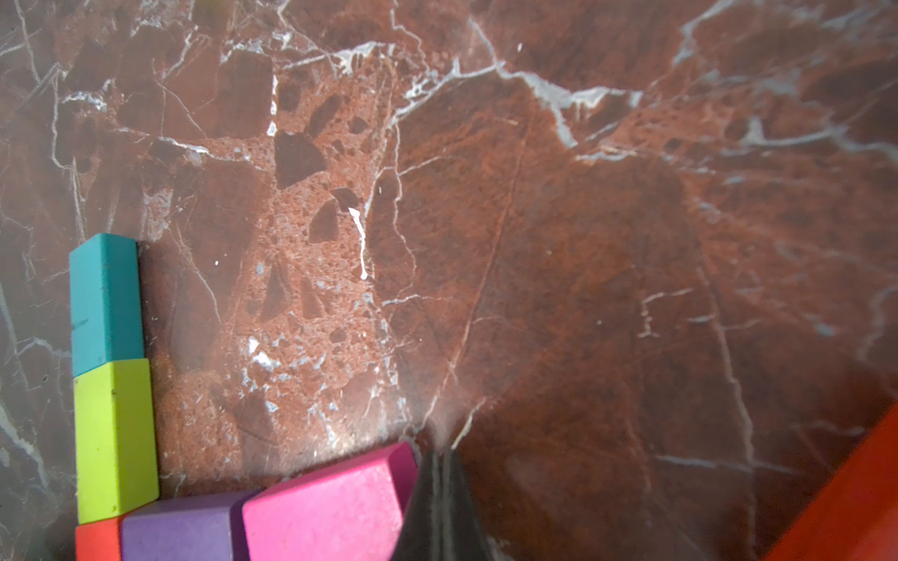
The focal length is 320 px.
The teal bar at pixel [107, 328] is approximately 0.03 m in width.
The estimated length of the teal bar at pixel [107, 328] is 0.06 m.
The straight-line distance between the purple bar at pixel [191, 528] and the teal bar at pixel [107, 328] is 0.09 m.
